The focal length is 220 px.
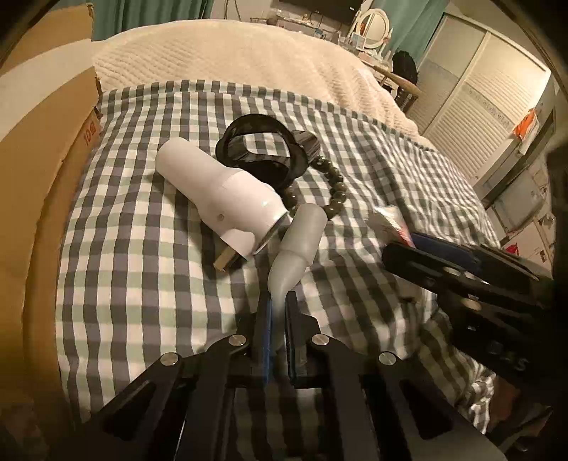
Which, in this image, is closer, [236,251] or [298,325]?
[298,325]

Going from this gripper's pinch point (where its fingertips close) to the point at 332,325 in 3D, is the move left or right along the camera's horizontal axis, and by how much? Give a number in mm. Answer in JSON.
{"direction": "right", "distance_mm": 34}

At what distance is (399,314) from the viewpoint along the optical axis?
130 mm

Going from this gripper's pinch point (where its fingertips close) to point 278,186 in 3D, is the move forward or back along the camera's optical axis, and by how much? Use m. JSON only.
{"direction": "forward", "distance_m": 0.022}

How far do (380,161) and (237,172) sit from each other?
186 mm

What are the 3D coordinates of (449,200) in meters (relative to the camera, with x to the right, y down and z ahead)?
(0.262, -0.063, 0.247)

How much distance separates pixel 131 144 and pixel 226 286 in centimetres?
14.9

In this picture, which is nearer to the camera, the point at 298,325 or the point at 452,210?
the point at 298,325

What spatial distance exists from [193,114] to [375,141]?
0.217 meters

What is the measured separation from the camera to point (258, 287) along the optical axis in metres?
0.131

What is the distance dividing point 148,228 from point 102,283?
4.4cm

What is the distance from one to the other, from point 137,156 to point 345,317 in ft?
0.639

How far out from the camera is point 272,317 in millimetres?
106

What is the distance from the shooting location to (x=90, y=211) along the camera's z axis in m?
0.108

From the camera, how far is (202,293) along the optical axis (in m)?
0.115

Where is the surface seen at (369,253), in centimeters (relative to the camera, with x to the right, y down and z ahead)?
(7.5, 0.9, 16.1)

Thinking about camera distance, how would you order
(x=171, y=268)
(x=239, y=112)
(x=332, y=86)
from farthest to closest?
(x=332, y=86) → (x=239, y=112) → (x=171, y=268)

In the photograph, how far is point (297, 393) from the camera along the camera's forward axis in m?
0.096

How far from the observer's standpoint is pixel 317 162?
0.658 ft

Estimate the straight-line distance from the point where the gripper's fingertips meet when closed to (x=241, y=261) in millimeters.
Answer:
31

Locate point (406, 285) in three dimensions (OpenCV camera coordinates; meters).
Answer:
(0.096, 0.032, 0.137)

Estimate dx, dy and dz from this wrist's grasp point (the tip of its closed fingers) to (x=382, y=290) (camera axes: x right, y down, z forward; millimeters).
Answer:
(77, 0, 9)

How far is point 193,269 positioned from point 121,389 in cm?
8.1

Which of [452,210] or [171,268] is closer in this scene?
[171,268]

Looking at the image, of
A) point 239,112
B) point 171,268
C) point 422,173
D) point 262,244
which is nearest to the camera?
point 171,268

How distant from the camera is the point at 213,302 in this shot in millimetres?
115

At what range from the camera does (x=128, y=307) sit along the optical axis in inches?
3.52
